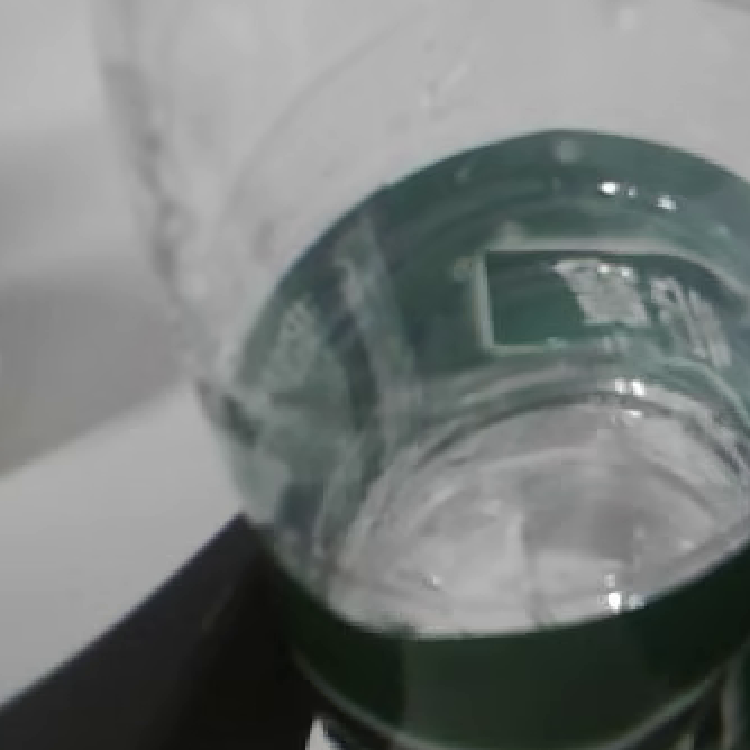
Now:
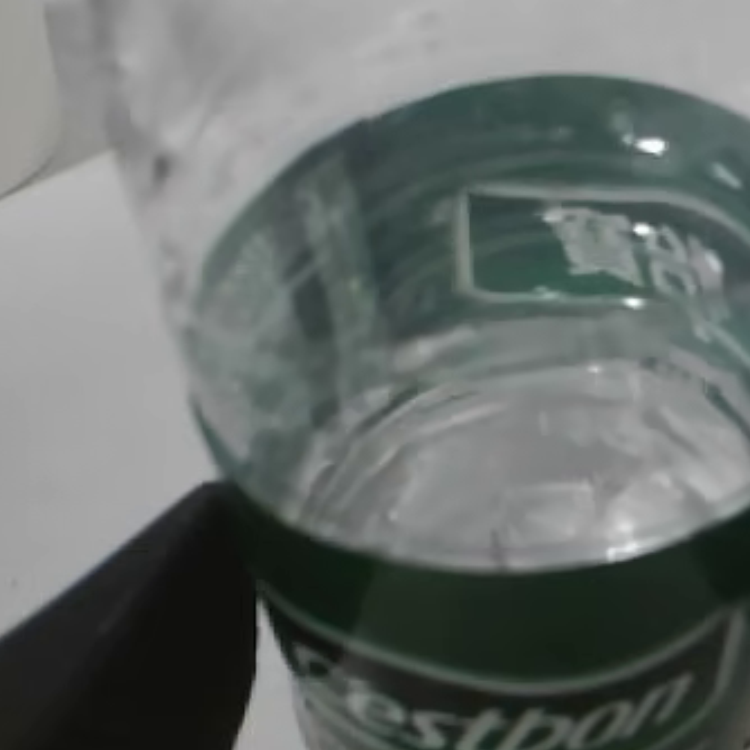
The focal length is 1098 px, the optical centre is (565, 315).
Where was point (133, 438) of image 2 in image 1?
hidden
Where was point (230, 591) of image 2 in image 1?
on the gripper
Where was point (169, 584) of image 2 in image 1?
on the gripper
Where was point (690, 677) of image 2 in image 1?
on the gripper
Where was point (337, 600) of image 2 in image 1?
on the gripper
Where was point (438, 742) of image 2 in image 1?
on the gripper
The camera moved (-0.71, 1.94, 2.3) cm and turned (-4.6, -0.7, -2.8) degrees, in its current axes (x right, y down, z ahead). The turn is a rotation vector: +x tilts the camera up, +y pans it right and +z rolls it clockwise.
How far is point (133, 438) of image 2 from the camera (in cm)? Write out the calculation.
Same point in image 1: hidden, so can't triangulate
Depth by eye ≈ 18.7 cm
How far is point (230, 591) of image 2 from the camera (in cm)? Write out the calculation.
Same point in image 1: it moves with the camera, so can't triangulate
Depth by eye ≈ 11.1 cm
